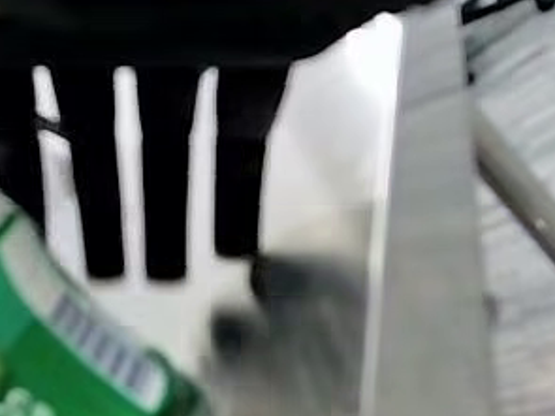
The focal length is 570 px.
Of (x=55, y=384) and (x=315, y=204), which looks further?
(x=315, y=204)

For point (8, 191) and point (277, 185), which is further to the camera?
point (277, 185)

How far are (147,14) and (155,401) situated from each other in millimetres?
91

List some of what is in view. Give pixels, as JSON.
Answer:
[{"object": "bottle", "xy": [42, 375]}]

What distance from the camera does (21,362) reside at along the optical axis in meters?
0.119

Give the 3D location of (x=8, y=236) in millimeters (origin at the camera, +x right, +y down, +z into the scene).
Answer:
(-59, 7, 117)

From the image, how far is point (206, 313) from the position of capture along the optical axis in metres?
0.185

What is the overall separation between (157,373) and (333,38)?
85 millimetres

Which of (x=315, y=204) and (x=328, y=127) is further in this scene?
(x=328, y=127)

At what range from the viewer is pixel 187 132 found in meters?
0.120

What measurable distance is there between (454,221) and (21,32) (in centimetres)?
14.7

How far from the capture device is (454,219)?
19.7 centimetres

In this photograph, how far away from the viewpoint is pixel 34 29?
92 mm

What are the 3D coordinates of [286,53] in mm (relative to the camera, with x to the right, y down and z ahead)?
(1, -25, 95)

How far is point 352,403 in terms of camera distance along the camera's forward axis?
13.4 cm

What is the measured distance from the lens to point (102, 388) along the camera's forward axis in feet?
0.422

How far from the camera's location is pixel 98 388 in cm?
12.8

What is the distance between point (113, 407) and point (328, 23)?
0.096 m
